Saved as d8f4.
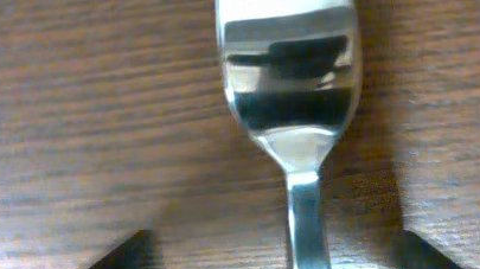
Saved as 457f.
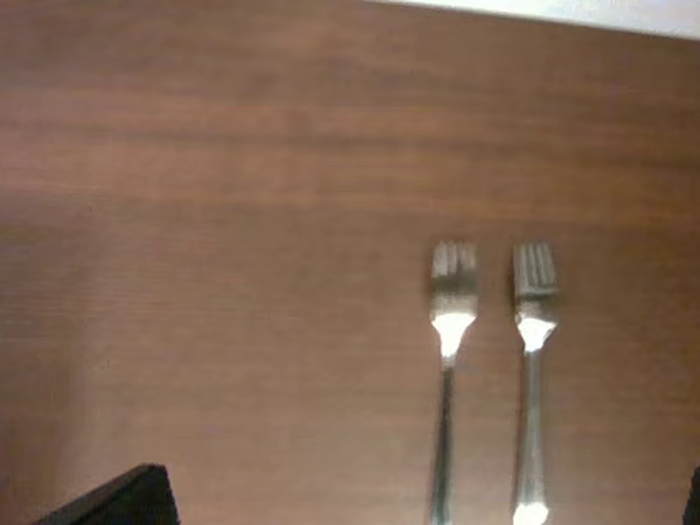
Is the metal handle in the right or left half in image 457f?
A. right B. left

A. right

